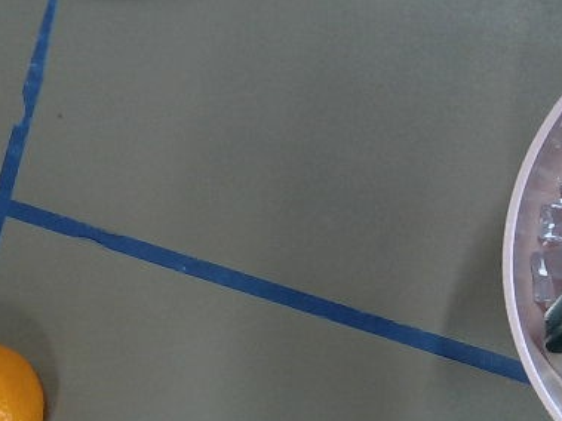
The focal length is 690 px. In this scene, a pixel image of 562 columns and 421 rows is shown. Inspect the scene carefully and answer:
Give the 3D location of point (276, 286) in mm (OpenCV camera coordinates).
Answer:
(-2, 41, 366)

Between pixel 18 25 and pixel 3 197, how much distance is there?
9.6 centimetres

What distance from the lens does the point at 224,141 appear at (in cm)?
37.5

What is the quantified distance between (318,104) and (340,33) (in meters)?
0.04

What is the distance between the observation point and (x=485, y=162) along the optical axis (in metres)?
0.35

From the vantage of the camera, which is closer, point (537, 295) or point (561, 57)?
point (537, 295)

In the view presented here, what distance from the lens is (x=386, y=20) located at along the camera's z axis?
0.36 m

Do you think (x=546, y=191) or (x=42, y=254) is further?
(x=42, y=254)

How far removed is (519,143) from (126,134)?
21.0cm

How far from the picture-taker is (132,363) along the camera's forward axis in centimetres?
38.1

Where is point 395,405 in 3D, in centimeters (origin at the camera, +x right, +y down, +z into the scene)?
(6.0, 10.2, 35.1)

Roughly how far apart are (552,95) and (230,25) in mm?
172

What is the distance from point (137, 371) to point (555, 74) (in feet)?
0.89

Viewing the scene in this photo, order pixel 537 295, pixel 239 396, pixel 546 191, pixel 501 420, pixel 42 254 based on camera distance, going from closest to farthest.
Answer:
pixel 537 295
pixel 546 191
pixel 501 420
pixel 239 396
pixel 42 254

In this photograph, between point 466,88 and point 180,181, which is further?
point 180,181

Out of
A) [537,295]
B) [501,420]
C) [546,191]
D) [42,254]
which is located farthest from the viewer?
[42,254]

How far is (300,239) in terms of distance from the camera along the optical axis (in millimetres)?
365

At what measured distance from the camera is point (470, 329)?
1.131ft

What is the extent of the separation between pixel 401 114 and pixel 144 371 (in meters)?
0.20

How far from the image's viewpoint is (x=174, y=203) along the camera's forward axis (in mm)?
380

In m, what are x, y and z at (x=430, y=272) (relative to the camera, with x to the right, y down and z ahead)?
(0.078, 0.032, 0.350)

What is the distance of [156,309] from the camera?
14.93 inches

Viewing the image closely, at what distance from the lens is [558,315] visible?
0.27m
